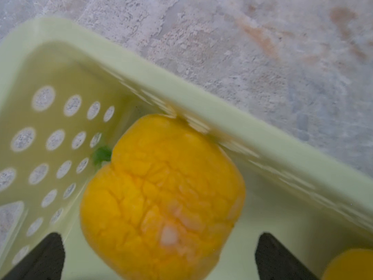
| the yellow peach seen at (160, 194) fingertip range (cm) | 2.7 |
